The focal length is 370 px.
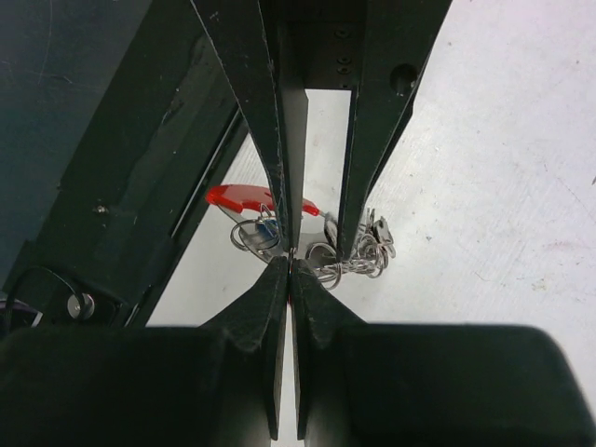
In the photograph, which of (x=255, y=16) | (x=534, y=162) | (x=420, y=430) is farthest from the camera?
(x=534, y=162)

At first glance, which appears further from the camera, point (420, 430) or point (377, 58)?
point (377, 58)

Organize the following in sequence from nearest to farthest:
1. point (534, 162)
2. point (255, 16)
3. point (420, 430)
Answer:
point (420, 430) < point (255, 16) < point (534, 162)

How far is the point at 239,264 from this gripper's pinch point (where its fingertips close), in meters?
0.253

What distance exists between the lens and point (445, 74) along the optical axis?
0.384 metres

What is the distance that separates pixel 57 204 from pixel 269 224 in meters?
0.343

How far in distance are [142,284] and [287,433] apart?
8.88 inches

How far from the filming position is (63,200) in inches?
15.61

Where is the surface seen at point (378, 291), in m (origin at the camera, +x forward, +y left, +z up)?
(0.390, -0.088, -0.074)

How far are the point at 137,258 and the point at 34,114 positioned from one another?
0.636ft

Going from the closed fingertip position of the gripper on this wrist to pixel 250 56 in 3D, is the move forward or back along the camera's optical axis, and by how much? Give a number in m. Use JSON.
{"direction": "back", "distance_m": 0.041}

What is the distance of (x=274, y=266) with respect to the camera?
0.133 metres

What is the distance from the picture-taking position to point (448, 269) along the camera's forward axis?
387 mm

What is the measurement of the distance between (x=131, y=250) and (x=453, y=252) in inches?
13.62

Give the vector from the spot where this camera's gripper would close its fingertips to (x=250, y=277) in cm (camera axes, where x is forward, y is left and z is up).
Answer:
(24.5, 4.6, -4.0)

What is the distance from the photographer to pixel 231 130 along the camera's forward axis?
1.287 feet

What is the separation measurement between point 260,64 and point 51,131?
0.387 meters

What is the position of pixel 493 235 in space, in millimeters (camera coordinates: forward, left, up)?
(385, -208, -14)

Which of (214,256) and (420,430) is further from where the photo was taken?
(214,256)

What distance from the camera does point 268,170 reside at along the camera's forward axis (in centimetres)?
13.6

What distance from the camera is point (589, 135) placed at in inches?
15.00

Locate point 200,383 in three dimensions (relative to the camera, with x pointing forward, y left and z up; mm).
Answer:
(35, 9, -15)

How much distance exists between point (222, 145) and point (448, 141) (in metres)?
0.240

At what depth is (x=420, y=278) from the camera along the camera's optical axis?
15.29 inches

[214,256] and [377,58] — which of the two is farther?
[214,256]

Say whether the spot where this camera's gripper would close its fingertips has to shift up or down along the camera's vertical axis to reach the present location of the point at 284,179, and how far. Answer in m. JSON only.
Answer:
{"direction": "up", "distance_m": 0.035}

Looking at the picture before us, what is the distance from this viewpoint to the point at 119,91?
0.392m
